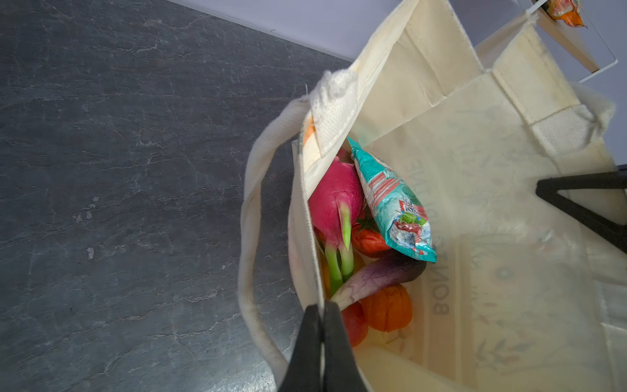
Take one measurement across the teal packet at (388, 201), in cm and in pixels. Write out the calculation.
Actual span ≈ 5.3 cm
Edge pixels: (370, 209), (411, 191)
Span in pixels = √((411 - 370)² + (209 - 191)²) = 45 px
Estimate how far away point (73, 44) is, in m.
0.351
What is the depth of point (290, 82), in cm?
52.7
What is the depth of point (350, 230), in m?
0.258
